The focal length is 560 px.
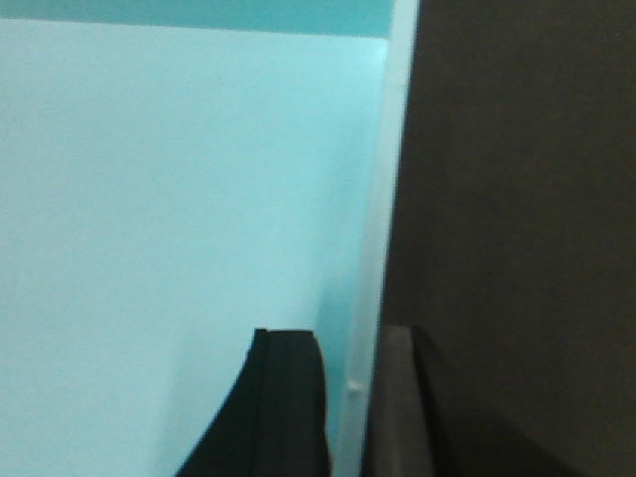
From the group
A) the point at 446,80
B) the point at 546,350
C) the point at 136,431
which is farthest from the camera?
the point at 446,80

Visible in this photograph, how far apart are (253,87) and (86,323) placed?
10.8 cm

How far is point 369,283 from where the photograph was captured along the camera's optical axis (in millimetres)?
116

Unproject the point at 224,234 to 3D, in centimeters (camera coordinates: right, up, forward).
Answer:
(-3.5, 0.1, 21.0)

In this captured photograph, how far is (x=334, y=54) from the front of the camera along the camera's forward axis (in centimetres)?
21.8

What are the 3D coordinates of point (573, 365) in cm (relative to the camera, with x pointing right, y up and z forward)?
(19.5, -9.7, 43.0)

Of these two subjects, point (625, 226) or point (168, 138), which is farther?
point (625, 226)

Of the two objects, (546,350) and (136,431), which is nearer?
(136,431)

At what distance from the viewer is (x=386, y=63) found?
0.393 feet

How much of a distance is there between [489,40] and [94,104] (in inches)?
19.30

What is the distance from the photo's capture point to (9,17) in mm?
228

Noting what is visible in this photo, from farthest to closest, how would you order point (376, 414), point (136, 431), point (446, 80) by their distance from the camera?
point (446, 80) > point (136, 431) > point (376, 414)

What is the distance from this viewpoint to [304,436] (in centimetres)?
8.3

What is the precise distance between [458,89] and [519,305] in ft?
0.768

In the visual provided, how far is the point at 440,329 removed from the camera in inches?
18.05

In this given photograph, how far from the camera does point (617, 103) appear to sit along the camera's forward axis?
1.774 ft

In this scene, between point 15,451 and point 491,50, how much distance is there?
55.3 centimetres

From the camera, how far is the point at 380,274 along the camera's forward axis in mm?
116

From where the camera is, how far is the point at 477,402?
90 millimetres

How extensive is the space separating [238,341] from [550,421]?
30.8cm

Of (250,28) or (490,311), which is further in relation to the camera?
(490,311)

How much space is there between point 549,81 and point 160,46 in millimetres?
462

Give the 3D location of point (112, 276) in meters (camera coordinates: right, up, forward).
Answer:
(-0.076, -0.014, 0.210)
